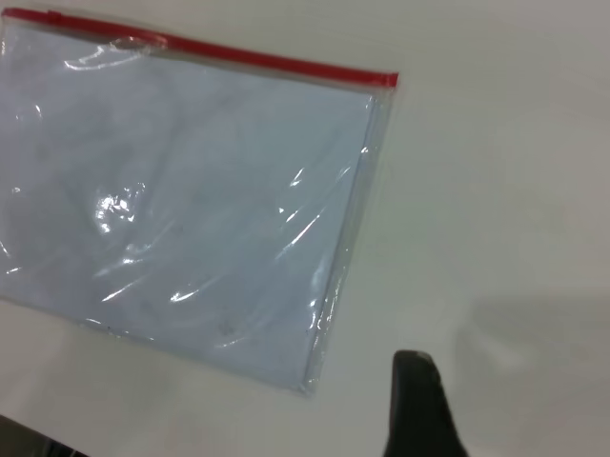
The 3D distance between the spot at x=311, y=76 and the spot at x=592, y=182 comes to 20 centimetres.
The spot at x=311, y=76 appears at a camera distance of 43 centimetres.
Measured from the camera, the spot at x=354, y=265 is 40 centimetres away.
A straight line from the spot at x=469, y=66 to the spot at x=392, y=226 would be 12 centimetres long.
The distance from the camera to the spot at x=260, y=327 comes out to 41 centimetres.
